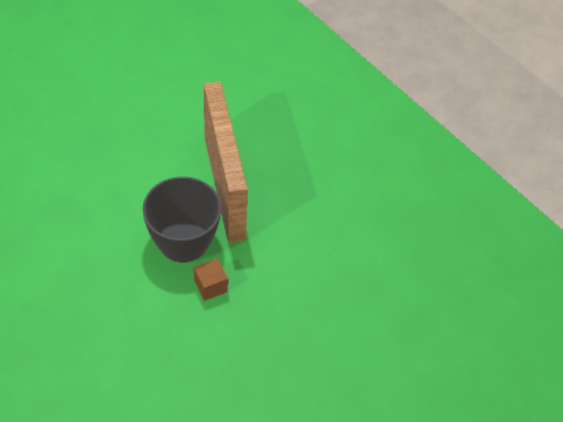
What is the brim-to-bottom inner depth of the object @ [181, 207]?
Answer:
2.5 inches
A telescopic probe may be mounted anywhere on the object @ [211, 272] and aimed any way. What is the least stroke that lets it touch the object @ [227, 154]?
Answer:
1.6 inches
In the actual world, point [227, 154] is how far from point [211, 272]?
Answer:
5.2 inches
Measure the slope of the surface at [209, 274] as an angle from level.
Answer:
0°
